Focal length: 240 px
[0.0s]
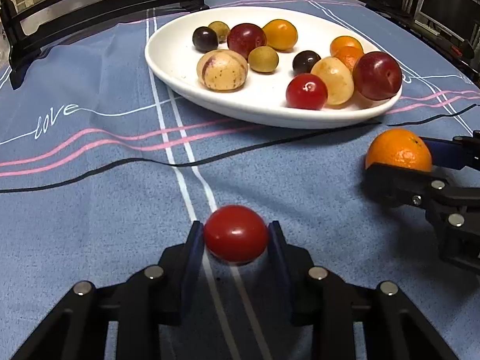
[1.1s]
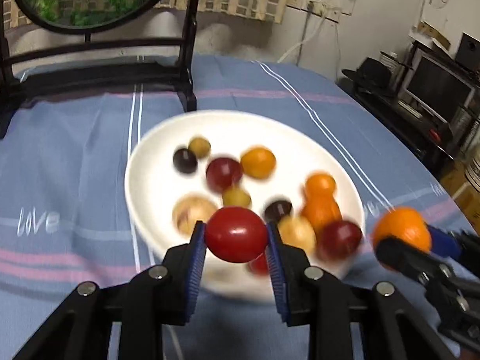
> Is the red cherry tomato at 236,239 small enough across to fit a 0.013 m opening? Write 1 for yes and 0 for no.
0
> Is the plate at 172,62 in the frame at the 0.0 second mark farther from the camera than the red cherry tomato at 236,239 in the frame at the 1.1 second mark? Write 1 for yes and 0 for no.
1
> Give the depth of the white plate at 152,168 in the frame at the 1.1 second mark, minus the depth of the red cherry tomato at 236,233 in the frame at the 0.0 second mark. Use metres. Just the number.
0.139
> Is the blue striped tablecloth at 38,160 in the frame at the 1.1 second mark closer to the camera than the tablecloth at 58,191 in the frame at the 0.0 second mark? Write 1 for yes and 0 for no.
0
